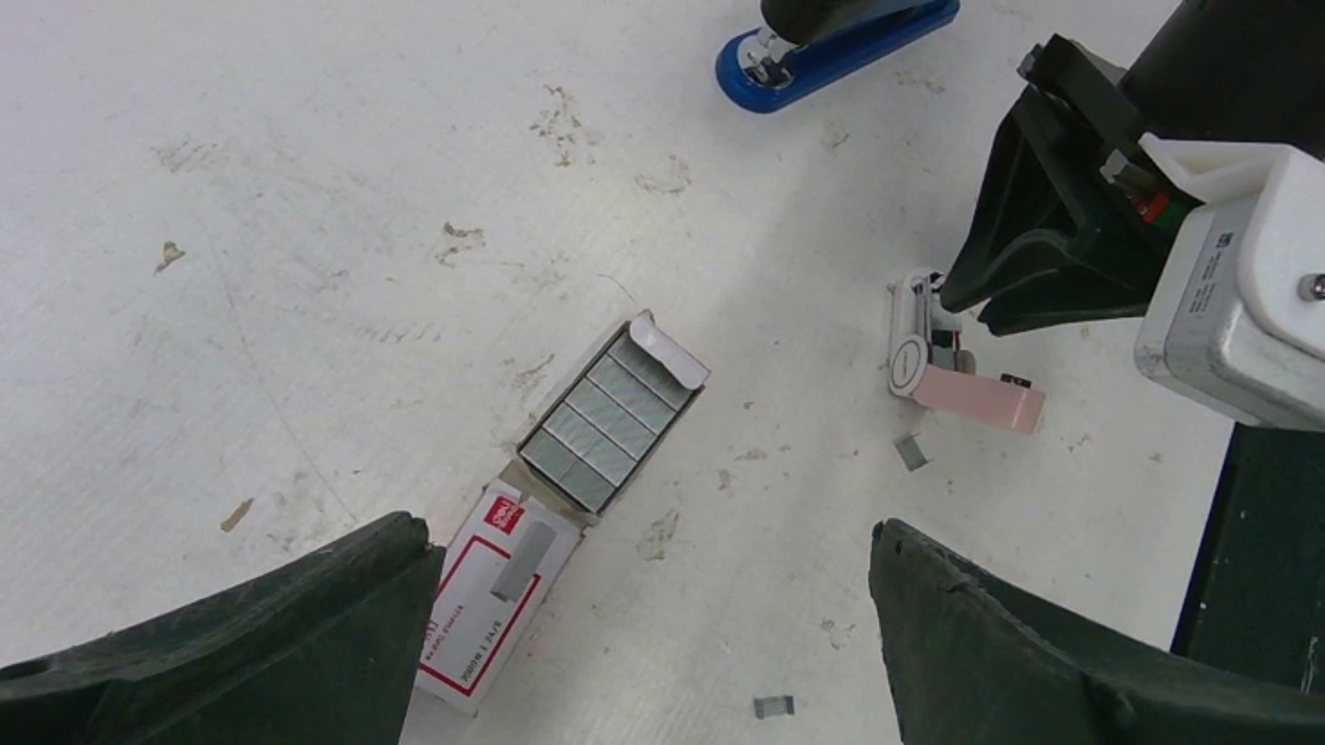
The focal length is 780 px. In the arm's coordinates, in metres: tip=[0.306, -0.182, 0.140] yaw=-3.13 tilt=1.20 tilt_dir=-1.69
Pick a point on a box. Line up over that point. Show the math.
Box: at (511, 549)
Going straight down, the gripper lands at: (551, 590)
Offset right in the picture ≈ -0.014 m
Offset up in the picture ≈ 0.012 m
Picture right, in the arm's axes = (cos(yaw), sin(yaw)) = (cos(-3.13), sin(-3.13)) = (-1.000, -0.012)
Picture up, in the arm's axes = (-sin(yaw), cos(yaw)) = (0.012, -1.000)
Move = offset right * picture right + offset up * picture up = -0.014 * (-1.000, -0.012) + 0.012 * (0.012, -1.000) = (0.014, -0.012) m
Goal = tip + move = (0.306, -0.182) + (0.014, -0.012) = (0.320, -0.194) m
Distance to move = sqrt(0.014^2 + (-0.012)^2) = 0.018 m
Lined up already (within 0.02 m)? 0.018 < 0.02, so yes
